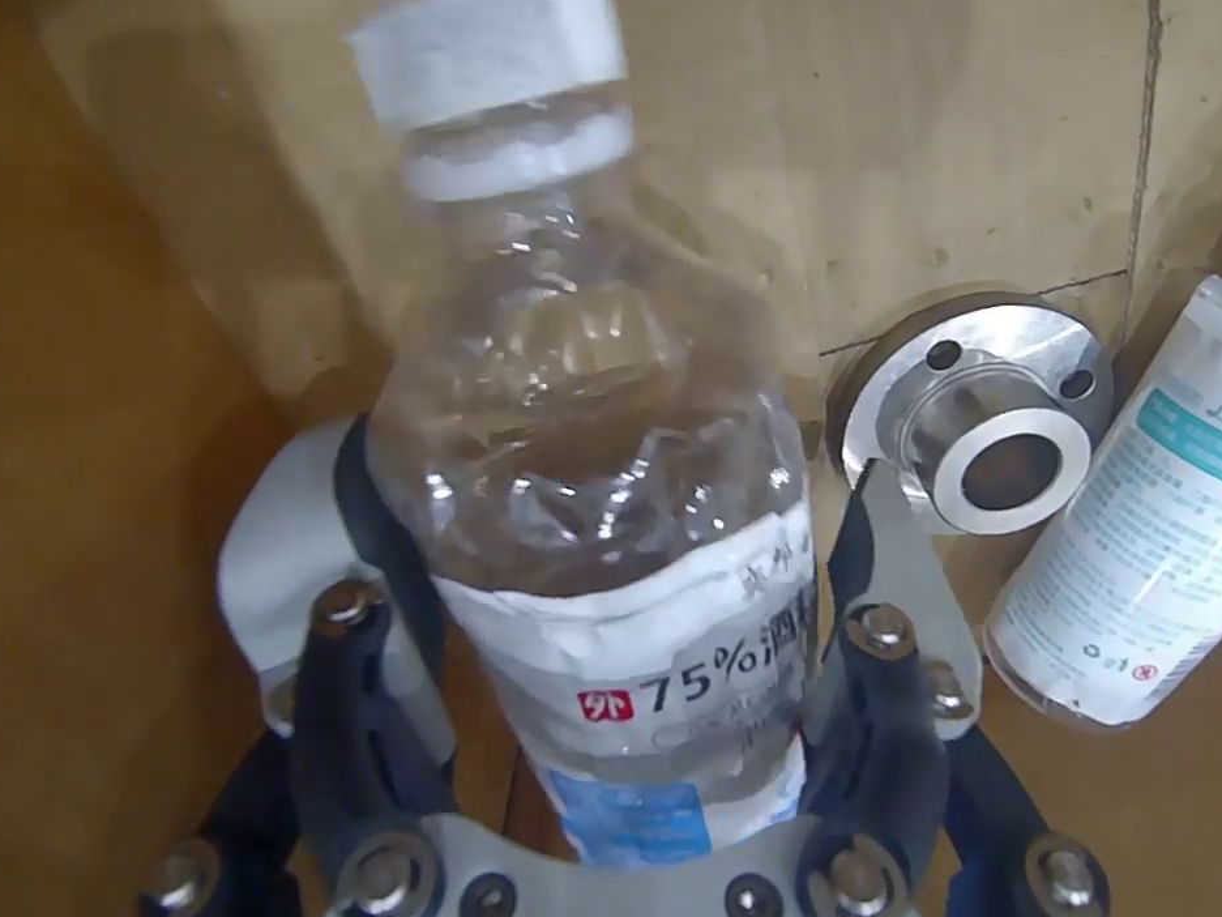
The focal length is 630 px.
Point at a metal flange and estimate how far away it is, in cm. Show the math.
Location: (983, 397)
Opposite edges: (872, 346), (1083, 472)
Apparent span = √((1083 - 872)² + (472 - 346)²) = 246 px
True span ≈ 4.8 cm
Distance = focal length × true span / apparent span = 630 × 4.8 / 246 = 12.3 cm
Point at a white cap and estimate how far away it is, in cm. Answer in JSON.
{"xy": [525, 33], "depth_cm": 6.7}
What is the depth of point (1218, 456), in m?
0.104
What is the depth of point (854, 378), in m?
0.128
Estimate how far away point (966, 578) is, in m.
0.157
